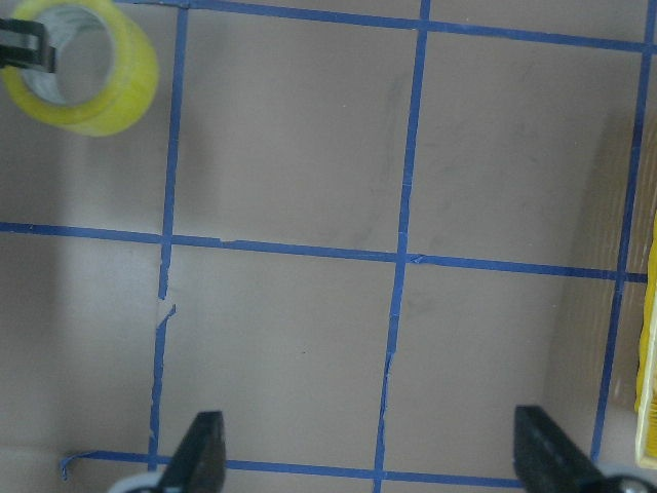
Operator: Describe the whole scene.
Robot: A plain brownish-grey surface is marked into a grid with blue lines, some of them broken or uneven. A translucent yellow roll of tape is at the upper left, and part of something yellow and whitish shows at the right edge. Blurry dark gripper parts intrude at the bottom.
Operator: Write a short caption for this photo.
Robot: A wrist-camera view of a blue-gridded surface with a roll of tape in one corner.
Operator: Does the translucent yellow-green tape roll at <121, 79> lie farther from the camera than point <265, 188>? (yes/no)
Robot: no
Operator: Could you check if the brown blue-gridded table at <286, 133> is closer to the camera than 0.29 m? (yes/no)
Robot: no
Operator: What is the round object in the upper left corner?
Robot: It is a roll of translucent yellowish tape.
